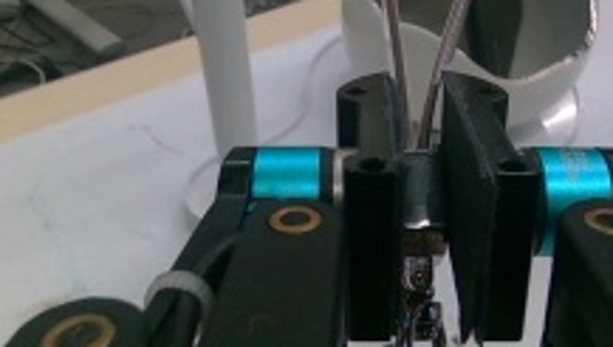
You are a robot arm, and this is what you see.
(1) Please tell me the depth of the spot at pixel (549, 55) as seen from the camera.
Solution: 33.4 cm.
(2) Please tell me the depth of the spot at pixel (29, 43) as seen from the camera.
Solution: 164.6 cm.
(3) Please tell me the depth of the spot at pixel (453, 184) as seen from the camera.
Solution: 9.4 cm.
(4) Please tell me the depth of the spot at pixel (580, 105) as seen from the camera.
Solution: 37.1 cm.
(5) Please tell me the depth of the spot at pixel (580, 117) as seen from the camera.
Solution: 36.3 cm.
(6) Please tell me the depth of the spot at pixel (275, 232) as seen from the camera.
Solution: 7.2 cm.
